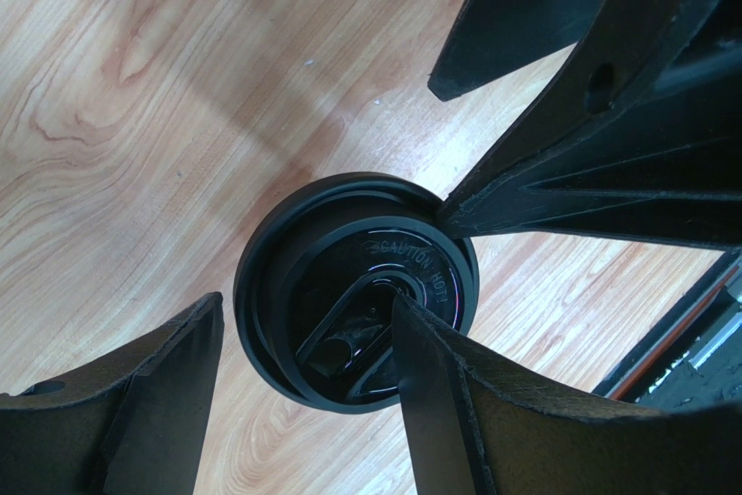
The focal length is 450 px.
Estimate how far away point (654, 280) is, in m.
0.302
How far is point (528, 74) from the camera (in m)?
0.242
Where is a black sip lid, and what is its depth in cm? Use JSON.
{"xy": [297, 269], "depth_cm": 13.4}
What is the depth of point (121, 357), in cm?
9.1
